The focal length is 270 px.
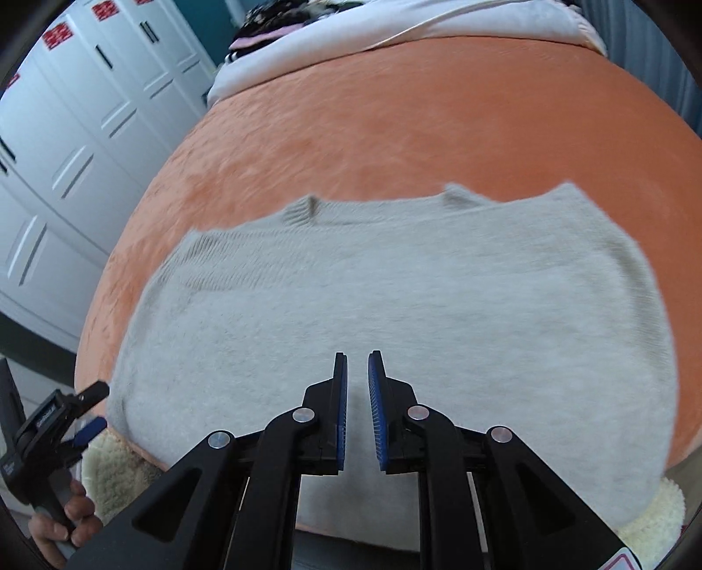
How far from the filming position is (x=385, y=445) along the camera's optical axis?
0.232ft

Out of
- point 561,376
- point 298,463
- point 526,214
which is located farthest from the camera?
point 526,214

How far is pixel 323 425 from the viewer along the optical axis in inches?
3.11

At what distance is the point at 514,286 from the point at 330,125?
0.351 meters

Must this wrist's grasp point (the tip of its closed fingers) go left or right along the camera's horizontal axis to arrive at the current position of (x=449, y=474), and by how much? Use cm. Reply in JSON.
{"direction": "right", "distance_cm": 2.3}

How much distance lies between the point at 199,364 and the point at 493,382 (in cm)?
23.1

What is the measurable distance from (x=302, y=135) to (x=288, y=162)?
2.85 inches

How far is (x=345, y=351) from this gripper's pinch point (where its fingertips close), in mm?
47

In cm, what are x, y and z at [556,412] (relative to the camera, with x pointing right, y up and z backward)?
(12.1, -6.9, -11.4)

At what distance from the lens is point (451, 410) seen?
13.9cm

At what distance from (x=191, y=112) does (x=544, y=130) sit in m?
1.953

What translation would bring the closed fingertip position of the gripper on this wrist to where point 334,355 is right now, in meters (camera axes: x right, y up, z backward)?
(-0.013, -0.003, -0.048)

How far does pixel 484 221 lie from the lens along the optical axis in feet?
0.615

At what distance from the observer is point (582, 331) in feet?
0.416

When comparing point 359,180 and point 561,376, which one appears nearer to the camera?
point 561,376

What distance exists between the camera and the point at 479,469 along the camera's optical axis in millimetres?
63

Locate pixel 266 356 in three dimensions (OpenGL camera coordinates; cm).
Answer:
(-6.3, -4.5, -19.3)

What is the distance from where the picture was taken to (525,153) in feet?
0.727

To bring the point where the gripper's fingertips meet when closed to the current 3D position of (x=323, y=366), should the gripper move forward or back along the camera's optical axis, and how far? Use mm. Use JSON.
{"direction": "forward", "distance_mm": 46}

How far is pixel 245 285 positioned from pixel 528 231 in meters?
0.244

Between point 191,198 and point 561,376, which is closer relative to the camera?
point 561,376

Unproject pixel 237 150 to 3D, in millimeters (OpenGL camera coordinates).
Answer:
(-211, 271, -418)

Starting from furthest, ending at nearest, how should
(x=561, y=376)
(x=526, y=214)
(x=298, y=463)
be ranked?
(x=526, y=214)
(x=561, y=376)
(x=298, y=463)

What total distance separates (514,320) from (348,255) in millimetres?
132

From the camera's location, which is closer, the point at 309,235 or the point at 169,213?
the point at 309,235

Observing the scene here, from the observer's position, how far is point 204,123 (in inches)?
25.66

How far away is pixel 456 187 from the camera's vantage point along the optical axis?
21.1 centimetres
